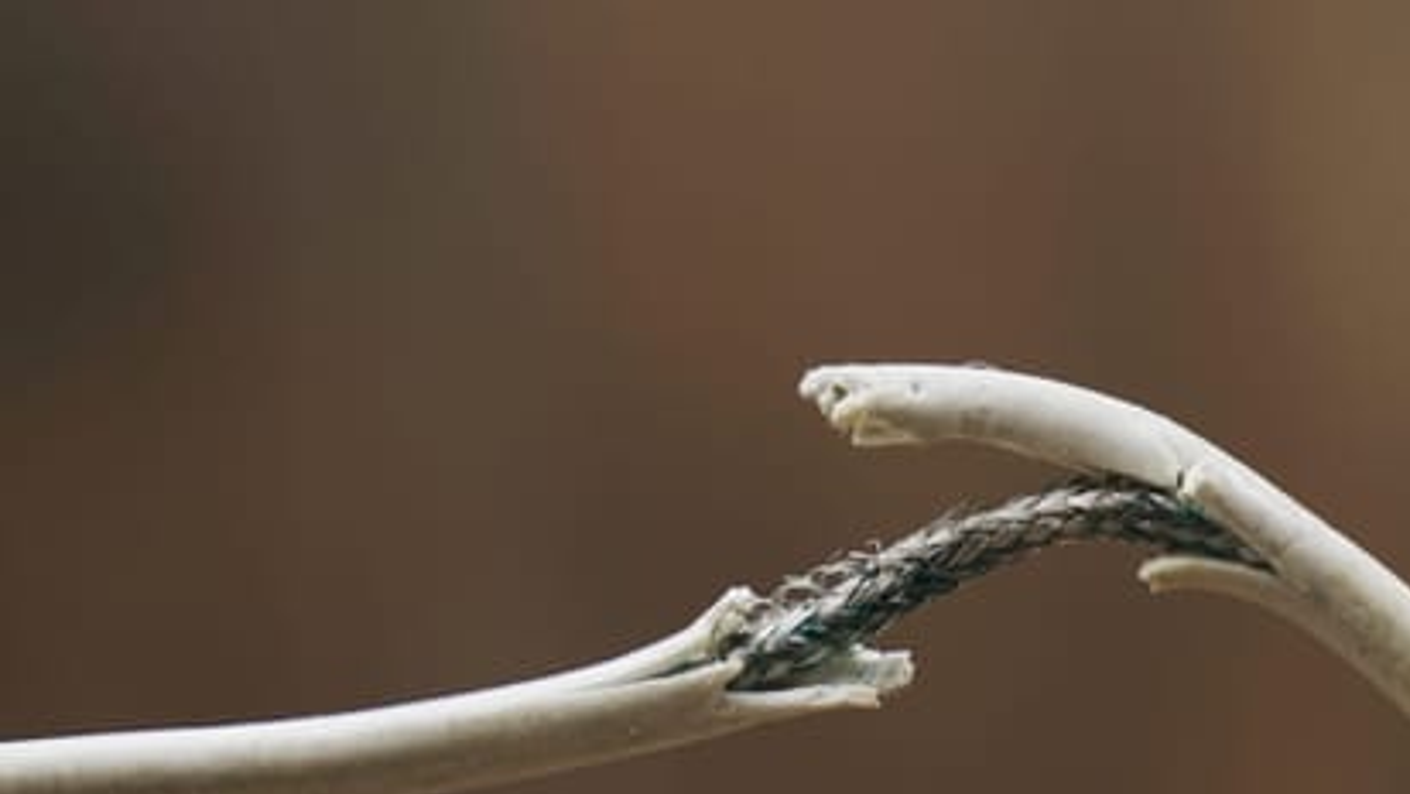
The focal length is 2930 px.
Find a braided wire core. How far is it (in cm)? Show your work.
Location: (959, 559)
Opposite edges: (734, 641), (1192, 504)
Size in the image = √((1192 - 734)² + (641 - 504)²) = 478 px
Actual size ≈ 1.9 cm
Depth = focal length × actual size / size in the image = 2930 × 1.9 / 478 = 11.6 cm
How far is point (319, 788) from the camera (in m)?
0.116
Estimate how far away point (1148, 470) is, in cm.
11.5
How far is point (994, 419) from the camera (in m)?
0.114
